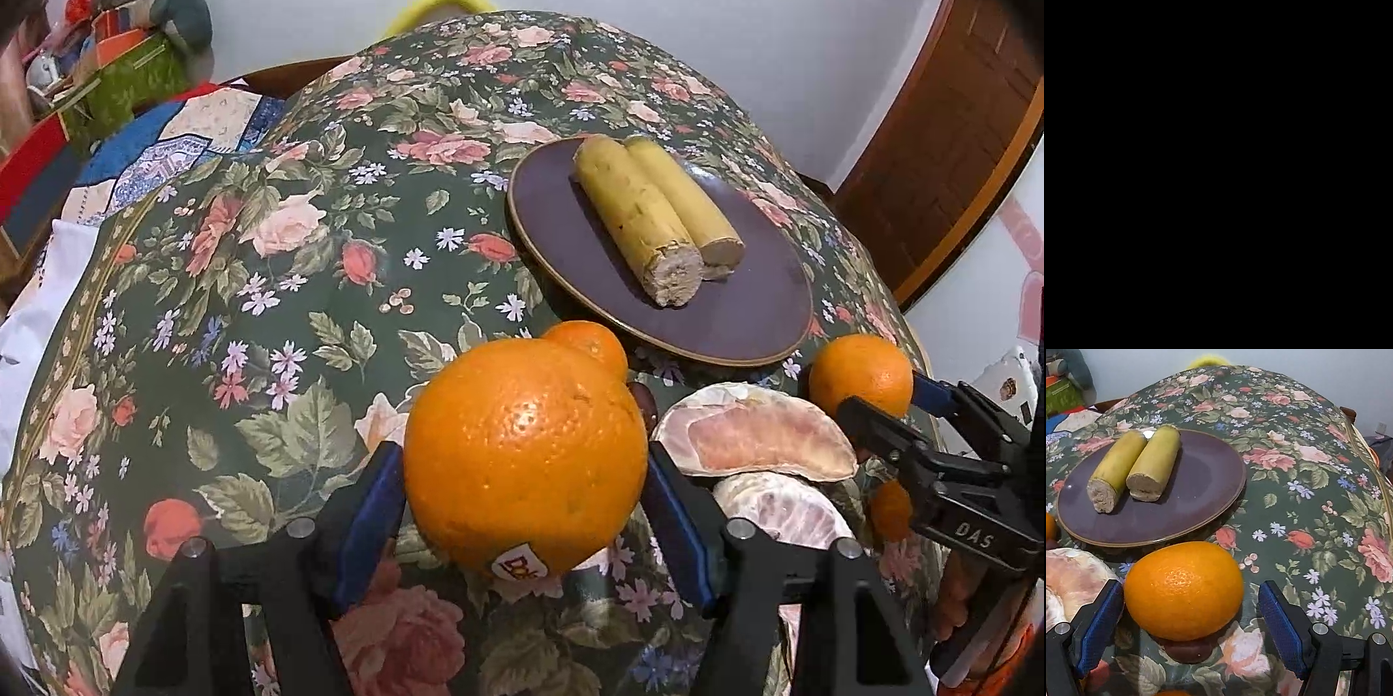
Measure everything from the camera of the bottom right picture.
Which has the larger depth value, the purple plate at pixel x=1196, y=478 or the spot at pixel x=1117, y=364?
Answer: The spot at pixel x=1117, y=364.
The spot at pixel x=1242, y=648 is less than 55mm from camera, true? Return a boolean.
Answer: False
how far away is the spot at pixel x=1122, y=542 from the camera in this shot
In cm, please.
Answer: 14.6cm.
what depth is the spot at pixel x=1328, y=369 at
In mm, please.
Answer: 1003mm.
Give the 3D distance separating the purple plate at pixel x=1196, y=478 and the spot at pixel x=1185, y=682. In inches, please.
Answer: 6.9in.
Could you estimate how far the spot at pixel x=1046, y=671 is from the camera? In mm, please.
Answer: 39mm.
